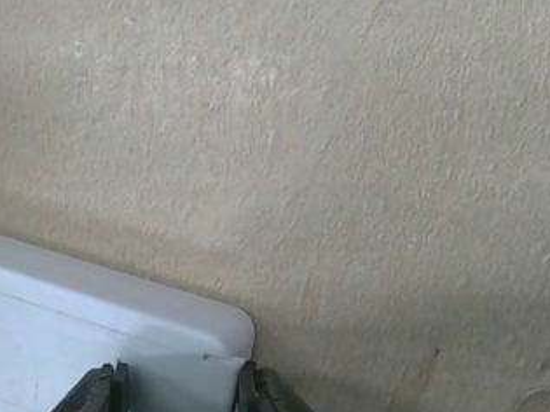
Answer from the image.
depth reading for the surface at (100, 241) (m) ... 0.17
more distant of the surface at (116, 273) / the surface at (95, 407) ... surface at (116, 273)
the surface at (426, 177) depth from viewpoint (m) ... 0.15
